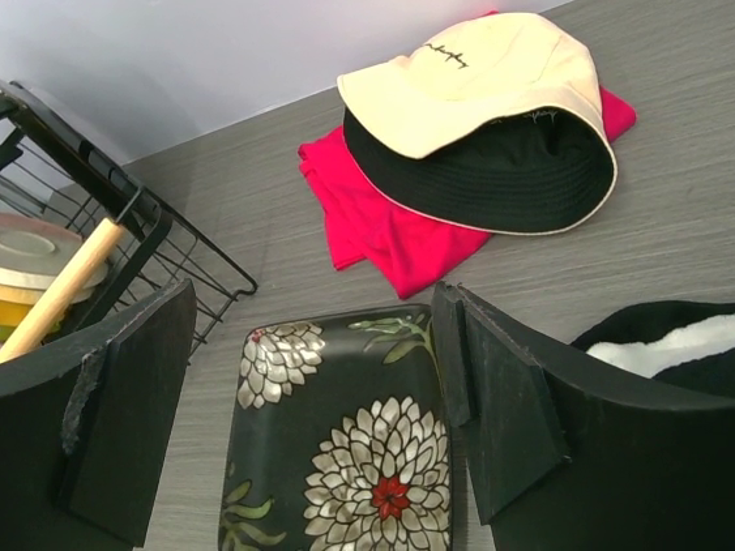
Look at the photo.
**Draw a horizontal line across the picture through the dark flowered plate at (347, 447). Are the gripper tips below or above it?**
above

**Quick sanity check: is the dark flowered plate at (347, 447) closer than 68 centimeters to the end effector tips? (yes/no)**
yes

